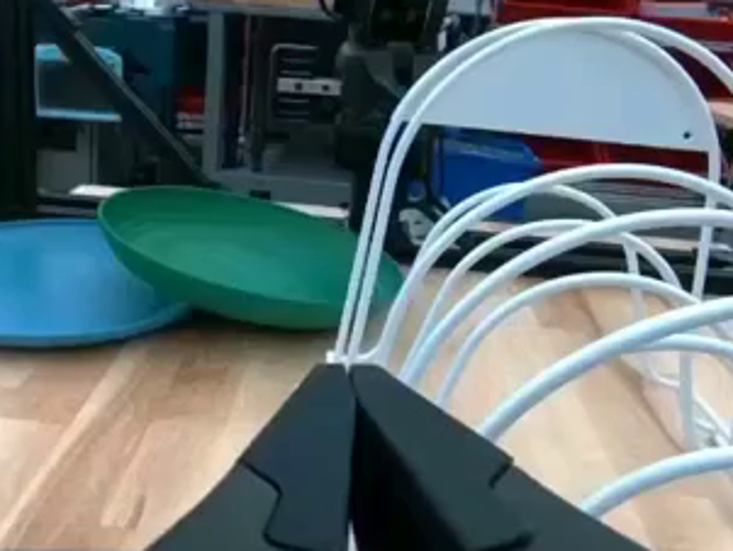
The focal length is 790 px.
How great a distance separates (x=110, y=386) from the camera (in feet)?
1.58

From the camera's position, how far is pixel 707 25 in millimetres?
3432

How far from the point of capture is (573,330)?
65.5cm

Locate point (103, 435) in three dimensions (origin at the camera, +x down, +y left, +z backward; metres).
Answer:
(0.091, 0.150, -0.433)

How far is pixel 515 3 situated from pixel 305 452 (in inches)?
142.08

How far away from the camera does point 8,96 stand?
27.46 inches

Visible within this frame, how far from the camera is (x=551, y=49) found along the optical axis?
383 millimetres

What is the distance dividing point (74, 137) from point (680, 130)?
2.51 meters

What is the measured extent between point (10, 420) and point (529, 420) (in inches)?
12.47

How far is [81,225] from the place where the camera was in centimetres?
71.2

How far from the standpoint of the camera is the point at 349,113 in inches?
22.97

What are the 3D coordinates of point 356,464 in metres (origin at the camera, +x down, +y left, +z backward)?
(0.020, 0.001, -0.086)

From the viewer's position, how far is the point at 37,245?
26.60 inches

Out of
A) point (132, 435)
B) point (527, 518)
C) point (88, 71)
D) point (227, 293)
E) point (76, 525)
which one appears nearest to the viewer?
point (527, 518)

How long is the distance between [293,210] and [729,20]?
3.28 meters

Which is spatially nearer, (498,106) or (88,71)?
(498,106)

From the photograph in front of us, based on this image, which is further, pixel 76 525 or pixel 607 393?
pixel 607 393

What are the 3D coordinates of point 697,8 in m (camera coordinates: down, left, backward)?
(-1.131, -1.384, -3.451)

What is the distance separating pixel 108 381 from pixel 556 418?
0.944 feet

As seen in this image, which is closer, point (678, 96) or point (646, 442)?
point (678, 96)

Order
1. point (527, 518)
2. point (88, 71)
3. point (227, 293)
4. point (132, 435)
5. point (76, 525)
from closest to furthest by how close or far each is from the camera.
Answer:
point (527, 518), point (76, 525), point (132, 435), point (227, 293), point (88, 71)

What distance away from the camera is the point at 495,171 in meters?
2.64

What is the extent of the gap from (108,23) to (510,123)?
7.476ft
